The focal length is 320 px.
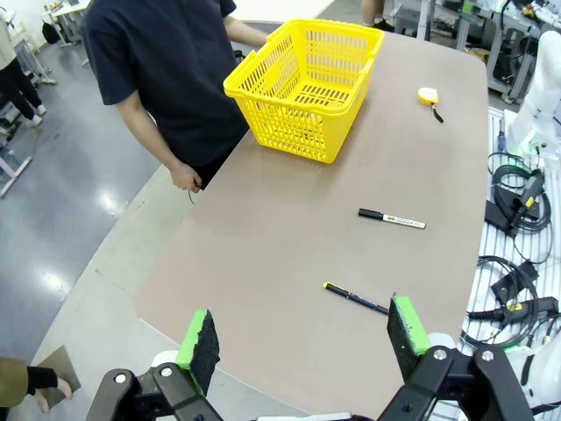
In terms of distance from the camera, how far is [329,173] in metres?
0.683

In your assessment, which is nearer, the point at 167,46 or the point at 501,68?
the point at 167,46

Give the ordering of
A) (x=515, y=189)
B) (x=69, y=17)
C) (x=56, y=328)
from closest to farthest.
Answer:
(x=515, y=189), (x=56, y=328), (x=69, y=17)

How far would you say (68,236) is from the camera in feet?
5.933

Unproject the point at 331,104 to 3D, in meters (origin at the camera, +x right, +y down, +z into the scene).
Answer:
(0.137, -0.284, 0.791)

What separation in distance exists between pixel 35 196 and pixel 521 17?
3.979 metres

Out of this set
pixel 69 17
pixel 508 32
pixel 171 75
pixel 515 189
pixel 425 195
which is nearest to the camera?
pixel 425 195

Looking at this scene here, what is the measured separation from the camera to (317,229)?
0.615 m

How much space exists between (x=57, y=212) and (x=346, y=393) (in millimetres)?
2314

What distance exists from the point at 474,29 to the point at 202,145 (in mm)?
2656

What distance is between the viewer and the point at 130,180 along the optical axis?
199.4 centimetres

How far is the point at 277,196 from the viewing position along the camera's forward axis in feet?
2.182

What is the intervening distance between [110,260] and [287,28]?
1567 millimetres

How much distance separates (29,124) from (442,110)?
3881 mm

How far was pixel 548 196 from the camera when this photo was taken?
28.81 inches

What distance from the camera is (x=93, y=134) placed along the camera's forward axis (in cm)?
235.5

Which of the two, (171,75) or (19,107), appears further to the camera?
(19,107)

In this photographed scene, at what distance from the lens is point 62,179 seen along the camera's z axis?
2.122m

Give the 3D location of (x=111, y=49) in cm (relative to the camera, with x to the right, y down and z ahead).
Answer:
(-37.5, -36.6, 57.4)

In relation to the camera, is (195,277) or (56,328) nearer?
(195,277)

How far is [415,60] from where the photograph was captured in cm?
89.3

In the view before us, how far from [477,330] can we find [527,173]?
550 mm

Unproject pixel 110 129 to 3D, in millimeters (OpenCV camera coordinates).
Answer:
(-1419, -707, 2350)
